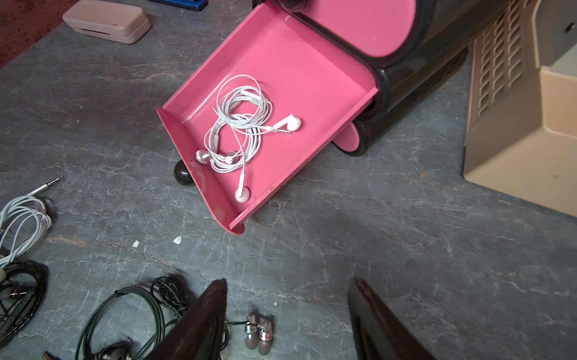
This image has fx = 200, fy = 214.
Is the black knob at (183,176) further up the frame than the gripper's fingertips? yes
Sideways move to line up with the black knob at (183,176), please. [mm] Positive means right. -110
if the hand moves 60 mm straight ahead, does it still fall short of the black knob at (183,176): yes
